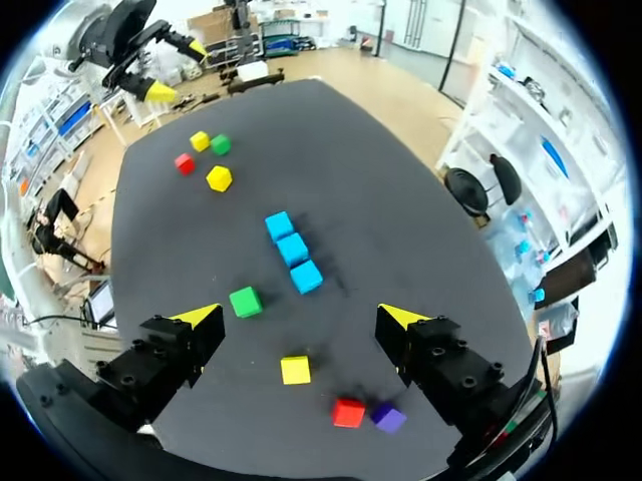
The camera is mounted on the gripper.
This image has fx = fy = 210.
(1) If a cord tied at the lens exactly reached the small light-blue cube at (279,225), would it be too short for the red cube at (348,411)?
Options: yes | no
Solution: no
(2) If I tell you to grab whichever is farther left in the image, which do you take, the green cube at (246,303) or the red cube at (348,411)?
Options: the red cube | the green cube
Solution: the green cube
